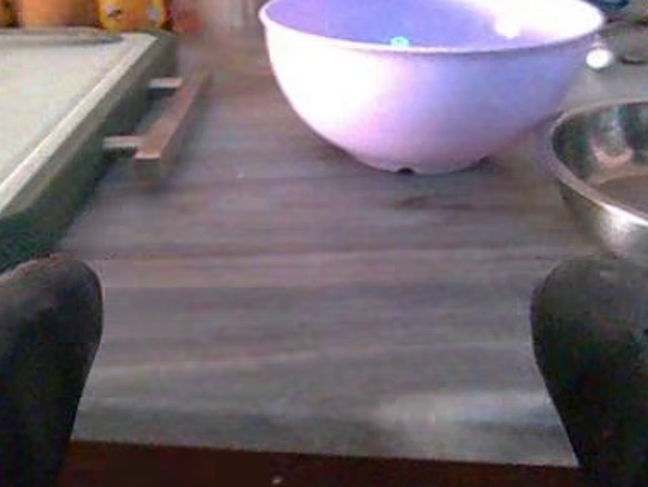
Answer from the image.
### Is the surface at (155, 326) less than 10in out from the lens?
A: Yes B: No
A

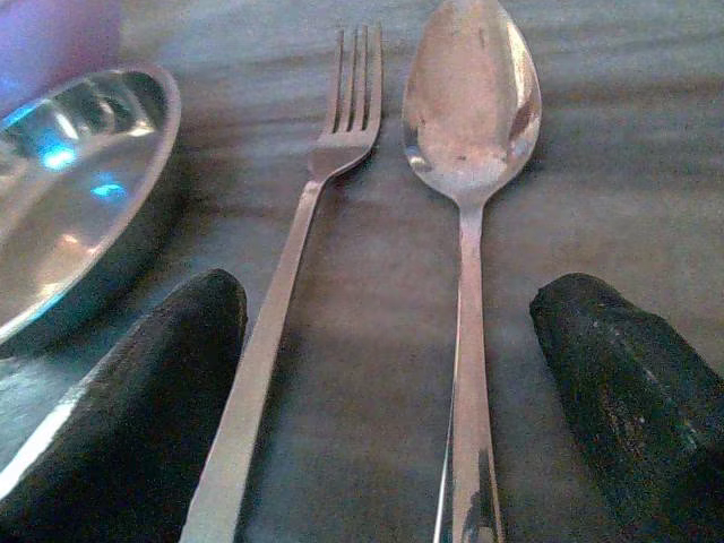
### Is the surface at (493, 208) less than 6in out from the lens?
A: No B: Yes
B

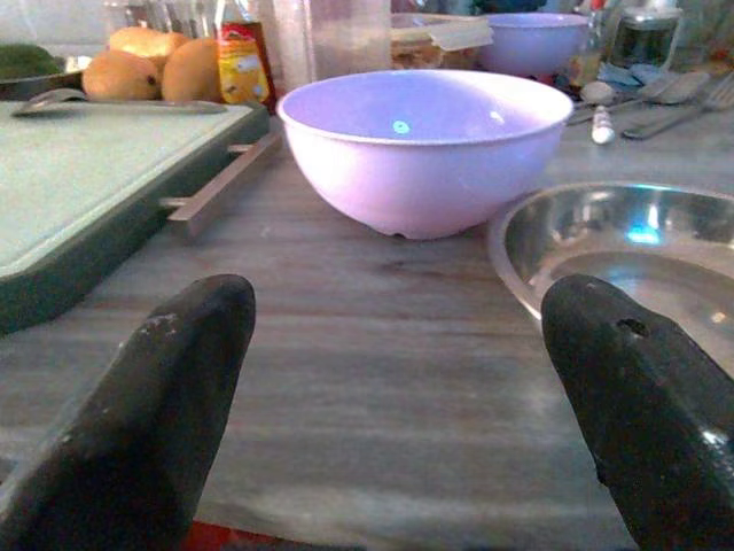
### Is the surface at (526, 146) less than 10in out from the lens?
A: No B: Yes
B

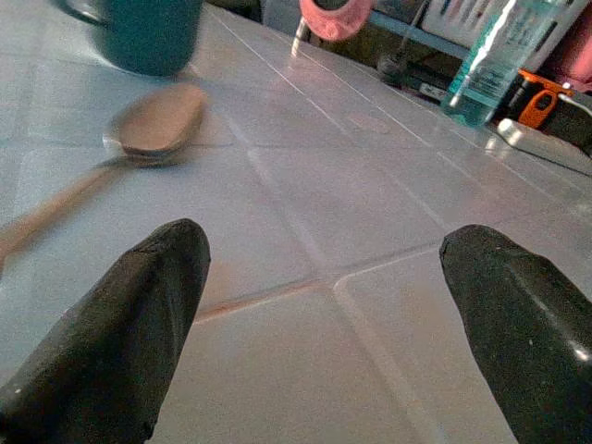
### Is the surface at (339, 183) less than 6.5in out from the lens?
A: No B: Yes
A

